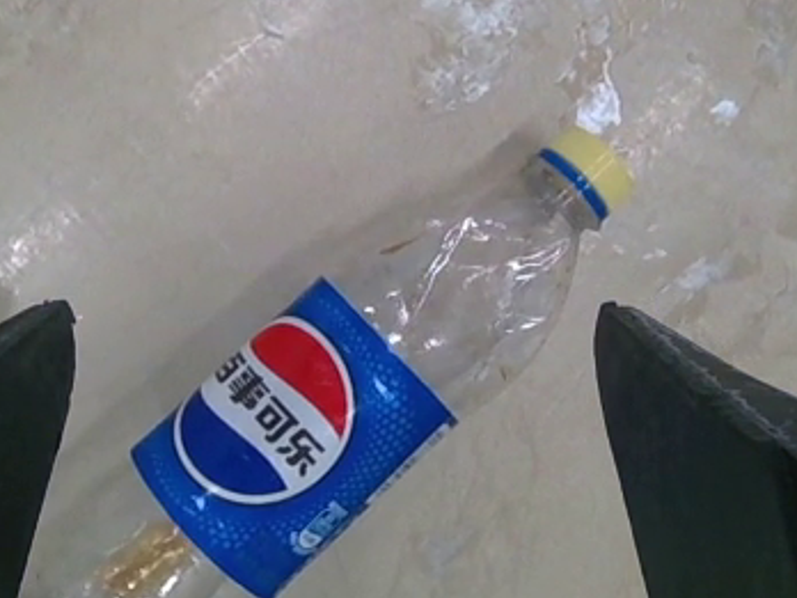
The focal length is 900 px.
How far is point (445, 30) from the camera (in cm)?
30.9
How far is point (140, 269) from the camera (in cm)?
29.6
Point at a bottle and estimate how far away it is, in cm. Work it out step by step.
Location: (150, 580)
Endpoints: (234, 353), (373, 499)
Size in the image = √((373 - 234)² + (499 - 353)²) = 202 px
Real size ≈ 5.8 cm
Depth = focal length × real size / size in the image = 900 × 5.8 / 202 = 25.8 cm
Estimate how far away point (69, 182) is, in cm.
29.4
